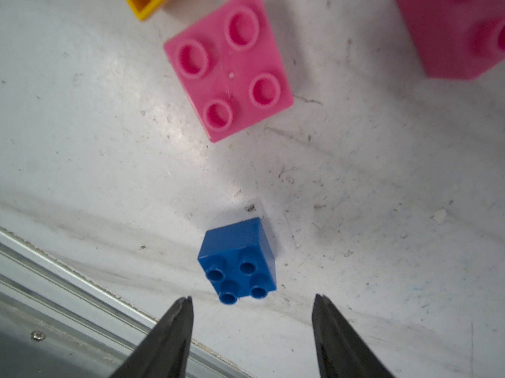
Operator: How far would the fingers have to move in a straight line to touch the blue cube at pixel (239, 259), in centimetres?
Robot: 2.2 centimetres
